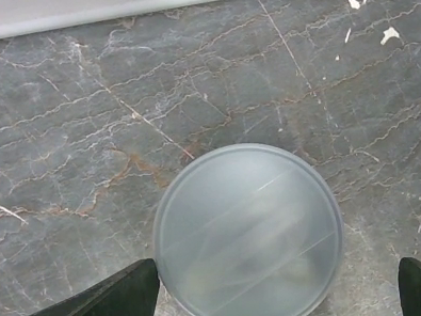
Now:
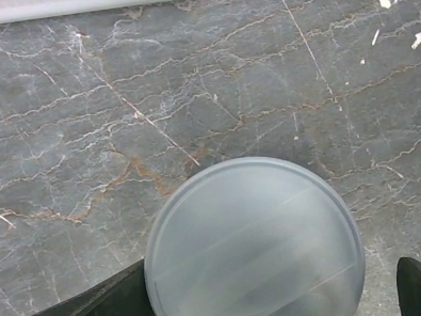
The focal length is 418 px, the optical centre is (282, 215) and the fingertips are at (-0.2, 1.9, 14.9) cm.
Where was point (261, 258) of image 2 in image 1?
[253, 230]
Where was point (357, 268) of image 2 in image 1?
[337, 236]
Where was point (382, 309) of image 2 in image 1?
[366, 281]
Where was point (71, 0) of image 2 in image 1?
[69, 14]
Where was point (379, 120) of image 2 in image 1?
[355, 110]
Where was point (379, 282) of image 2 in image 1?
[363, 257]
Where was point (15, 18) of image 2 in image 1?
[18, 32]
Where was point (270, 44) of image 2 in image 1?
[252, 46]
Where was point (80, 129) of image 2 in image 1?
[83, 131]
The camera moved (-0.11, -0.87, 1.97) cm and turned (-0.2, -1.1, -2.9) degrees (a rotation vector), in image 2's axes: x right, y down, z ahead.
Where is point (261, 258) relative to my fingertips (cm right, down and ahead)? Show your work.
Same point in image 1: (253, 230)
Lens distortion: small
Corrected for the turn = (253, 230) rotated by (0.2, 1.1, 2.9) degrees = (260, 227)
Shift in y = 227 − 258 = -31 px
Pixels from centre = 227 − 215 = 12 px
Depth = (focal length × move down − pixels from centre × move ahead) ÷ shift = (418 × (-0.87) − 12 × 1.97) ÷ (-31) = (-363.66 − 23.64) ÷ (-31) = -387.3 ÷ (-31) = 12.5 cm
Right of the camera = (x − centre x) × depth ÷ focal length = (261 − 282) × 12.5 ÷ 418 = -0.6 cm
Down from the camera = (y − centre y) × depth ÷ focal length = (258 − 215) × 12.5 ÷ 418 = 1.3 cm
From the fingertips = (right, down, depth) − fingertips = (-0.6, 1.3, 12.5) − (-0.2, 1.9, 14.9) = (-0.4, -0.6, -2.4) cm
Between the fingers? no
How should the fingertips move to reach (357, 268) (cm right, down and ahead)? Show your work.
Same point in image 1: (337, 236)
Lens distortion: small
Corrected for the turn = (337, 236) rotated by (0.2, 1.1, 2.9) degrees = (344, 238)
Shift in y = 238 − 268 = -30 px
Pixels from centre = 238 − 215 = 23 px
Depth = (focal length × move down − pixels from centre × move ahead) ÷ shift = (418 × (-0.87) − 23 × 1.97) ÷ (-30) = (-363.66 − 45.31) ÷ (-30) = -408.97 ÷ (-30) = 13.6 cm
Right of the camera = (x − centre x) × depth ÷ focal length = (357 − 282) × 13.6 ÷ 418 = 2.4 cm
Down from the camera = (y − centre y) × depth ÷ focal length = (268 − 215) × 13.6 ÷ 418 = 1.7 cm
From the fingertips = (right, down, depth) − fingertips = (2.4, 1.7, 13.6) − (-0.2, 1.9, 14.9) = (2.6, -0.2, -1.3) cm
Between the fingers? maybe
